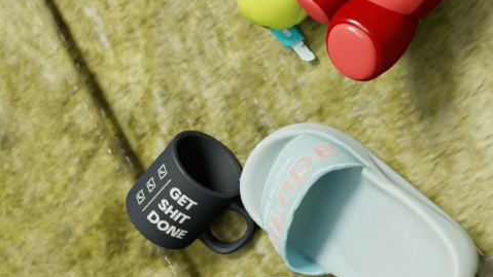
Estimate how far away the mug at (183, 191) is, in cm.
80.7
